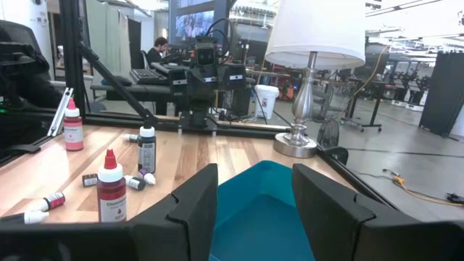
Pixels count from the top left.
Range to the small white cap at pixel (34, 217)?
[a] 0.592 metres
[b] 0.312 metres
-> [b]
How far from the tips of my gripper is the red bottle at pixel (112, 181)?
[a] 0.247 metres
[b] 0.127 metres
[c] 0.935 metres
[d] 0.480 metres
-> [a]
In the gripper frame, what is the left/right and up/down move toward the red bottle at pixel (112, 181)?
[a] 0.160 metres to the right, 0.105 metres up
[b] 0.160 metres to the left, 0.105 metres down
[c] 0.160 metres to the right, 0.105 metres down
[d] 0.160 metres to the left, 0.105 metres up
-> [b]
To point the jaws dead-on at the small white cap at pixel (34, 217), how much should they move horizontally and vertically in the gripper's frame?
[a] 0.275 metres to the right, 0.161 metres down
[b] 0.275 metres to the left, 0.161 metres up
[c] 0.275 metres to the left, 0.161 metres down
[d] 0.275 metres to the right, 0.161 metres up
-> [c]
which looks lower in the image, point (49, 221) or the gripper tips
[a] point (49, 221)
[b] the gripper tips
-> [a]
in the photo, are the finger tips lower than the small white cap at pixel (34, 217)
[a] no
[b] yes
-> [a]
